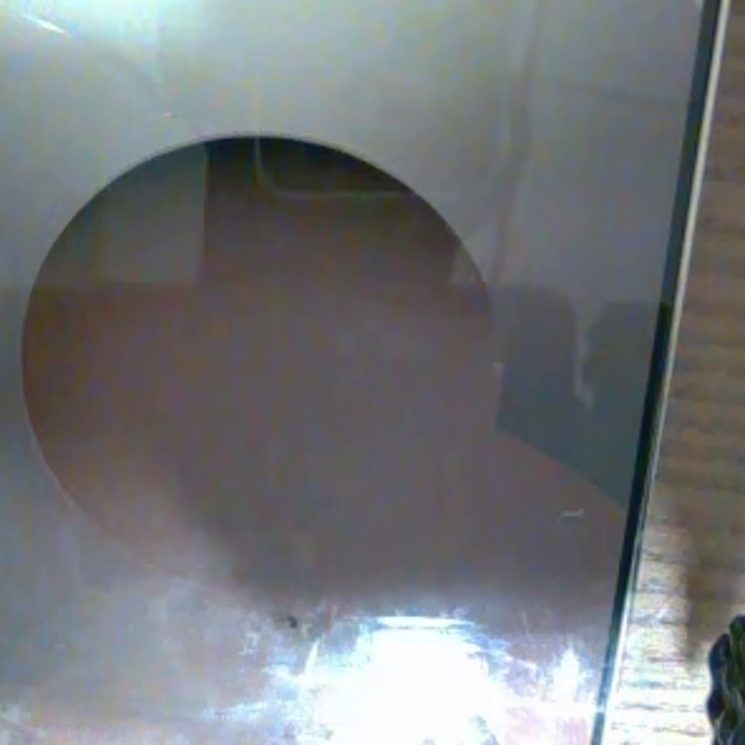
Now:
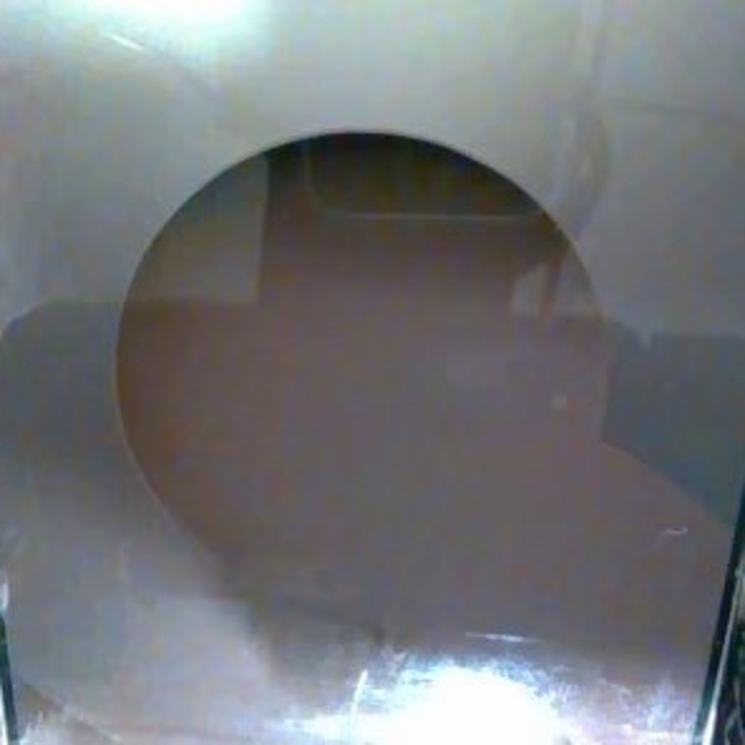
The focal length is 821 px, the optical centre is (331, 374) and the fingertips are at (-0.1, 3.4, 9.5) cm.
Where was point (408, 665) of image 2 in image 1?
[324, 651]
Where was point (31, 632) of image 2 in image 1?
out of view
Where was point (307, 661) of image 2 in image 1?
[224, 652]
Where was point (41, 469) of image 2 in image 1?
out of view
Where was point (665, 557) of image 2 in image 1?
[563, 538]
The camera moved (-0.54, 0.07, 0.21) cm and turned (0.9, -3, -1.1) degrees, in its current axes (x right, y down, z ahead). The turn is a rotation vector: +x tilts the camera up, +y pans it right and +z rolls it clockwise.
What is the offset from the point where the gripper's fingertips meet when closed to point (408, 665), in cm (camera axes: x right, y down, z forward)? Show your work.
Same point in image 1: (324, 651)
Lens distortion: small
Without the rotation = (324, 651) rotated by (-0.9, 3, 1.1) degrees = (362, 666)
Parallax in x = 362 - 408 = -46 px
Pixels from centre = 362 - 331 = 31 px
Depth = (focal length * move right - pixels from centre * move ahead) / parallax = (821 * (-0.54) - 31 * 0.21) / (-46) = (-443.34 - 6.51) / (-46) = -449.85 / (-46) = 9.8 cm
Right of the camera = (x - centre x) * depth / focal length = (408 - 331) * 9.8 / 821 = 0.9 cm
Down from the camera = (y - centre y) * depth / focal length = (665 - 374) * 9.8 / 821 = 3.5 cm
From the fingertips = (right, down, depth) - fingertips = (0.9, 3.5, 9.8) - (-0.1, 3.4, 9.5) = (1.0, 0.1, 0.3) cm
Would the fingertips close on that exact spot? yes
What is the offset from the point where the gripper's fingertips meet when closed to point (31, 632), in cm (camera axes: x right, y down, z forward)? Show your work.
Same point in image 1: out of view, so can't triangulate
Depth by eye ≈ 9.4 cm
Right of the camera = (x - centre x) * depth / focal length = (31 - 331) * 9.4 / 821 = -3.4 cm
Down from the camera = (y - centre y) * depth / focal length = (632 - 374) * 9.4 / 821 = 3.0 cm
From the fingertips = (right, down, depth) - fingertips = (-3.4, 3.0, 9.4) - (-0.1, 3.4, 9.5) = (-3.3, -0.4, -0.1) cm
Would the fingertips close on that exact spot? maybe
